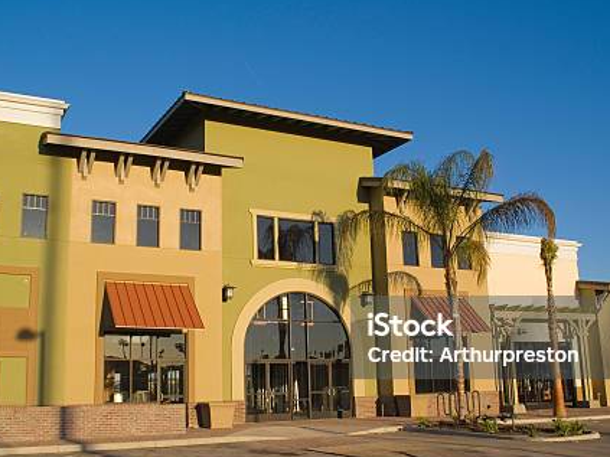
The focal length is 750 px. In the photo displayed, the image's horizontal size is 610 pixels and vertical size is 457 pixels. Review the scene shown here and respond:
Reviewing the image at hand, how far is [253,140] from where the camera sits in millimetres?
30603

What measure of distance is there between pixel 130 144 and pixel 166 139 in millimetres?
5916

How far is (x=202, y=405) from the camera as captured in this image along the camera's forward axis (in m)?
26.4

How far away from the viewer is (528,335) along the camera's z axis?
129 ft

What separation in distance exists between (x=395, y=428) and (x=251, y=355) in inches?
256

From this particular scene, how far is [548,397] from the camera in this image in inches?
1494

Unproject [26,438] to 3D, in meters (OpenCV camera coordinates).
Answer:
(-8.03, 6.08, 21.14)

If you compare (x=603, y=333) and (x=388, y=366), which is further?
(x=603, y=333)

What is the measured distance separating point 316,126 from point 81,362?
1379 centimetres

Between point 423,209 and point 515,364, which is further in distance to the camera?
point 515,364

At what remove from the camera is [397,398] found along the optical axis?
30.8 m

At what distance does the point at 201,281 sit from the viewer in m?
27.7

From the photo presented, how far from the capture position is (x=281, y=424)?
2777 cm

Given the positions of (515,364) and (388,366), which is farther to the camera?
(515,364)

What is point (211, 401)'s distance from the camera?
88.1ft

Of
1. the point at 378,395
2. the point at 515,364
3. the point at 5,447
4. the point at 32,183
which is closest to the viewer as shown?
the point at 5,447

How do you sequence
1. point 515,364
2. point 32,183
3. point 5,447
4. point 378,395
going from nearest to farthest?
point 5,447 < point 32,183 < point 378,395 < point 515,364

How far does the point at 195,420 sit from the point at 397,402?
8.86 m

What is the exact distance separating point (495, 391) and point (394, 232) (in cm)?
858

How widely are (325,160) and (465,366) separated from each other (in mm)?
11139

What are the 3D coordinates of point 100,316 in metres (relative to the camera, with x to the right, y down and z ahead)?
(-7.03, 3.02, 25.33)

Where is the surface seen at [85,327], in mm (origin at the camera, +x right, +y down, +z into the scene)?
(-7448, 3380, 25044)

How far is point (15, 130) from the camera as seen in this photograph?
2532cm
